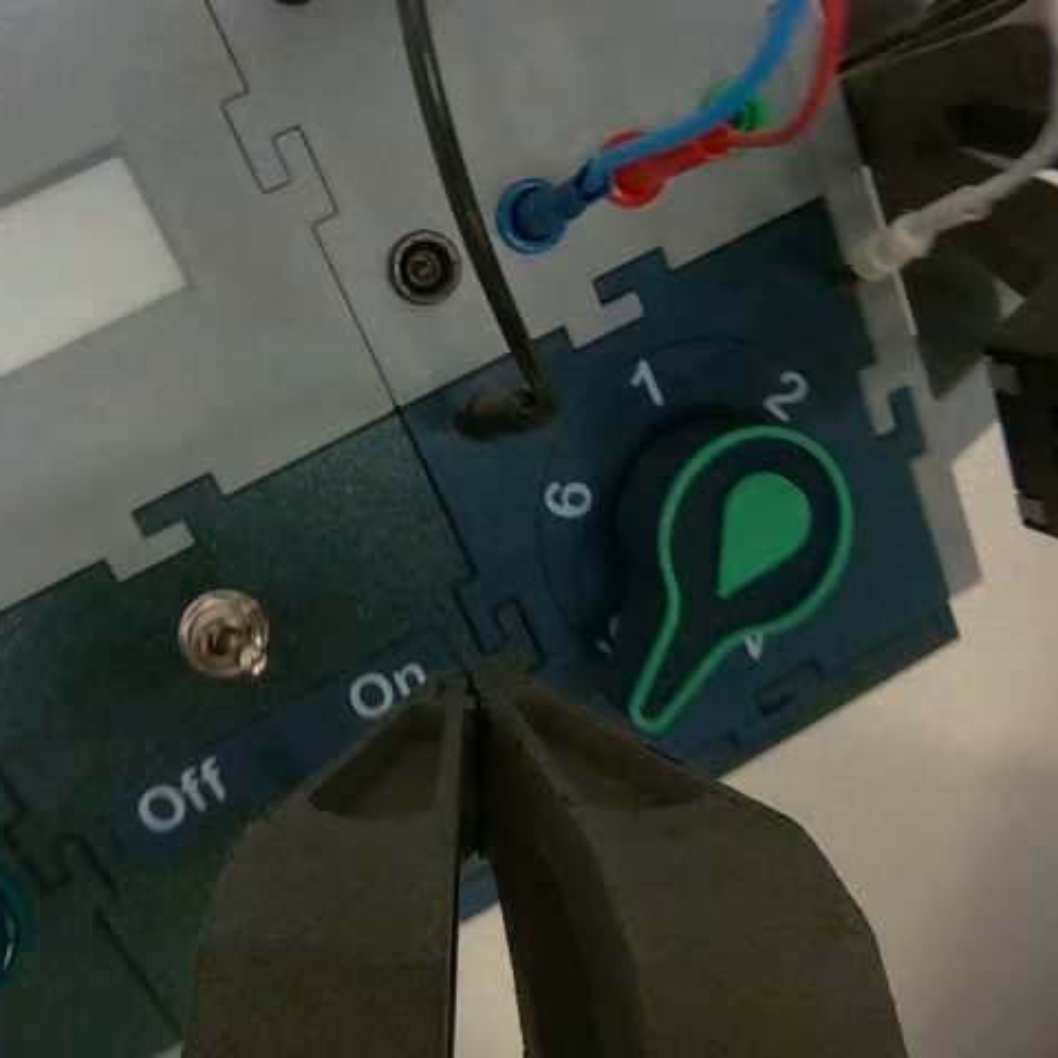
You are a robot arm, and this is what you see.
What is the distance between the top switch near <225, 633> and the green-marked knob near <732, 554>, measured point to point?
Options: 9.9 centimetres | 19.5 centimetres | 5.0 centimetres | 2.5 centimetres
9.9 centimetres
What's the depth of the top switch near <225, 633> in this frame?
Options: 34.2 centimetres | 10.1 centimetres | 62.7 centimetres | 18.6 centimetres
18.6 centimetres
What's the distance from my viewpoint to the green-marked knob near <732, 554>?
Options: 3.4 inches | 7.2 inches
7.2 inches
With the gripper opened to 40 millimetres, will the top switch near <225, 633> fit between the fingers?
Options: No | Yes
Yes
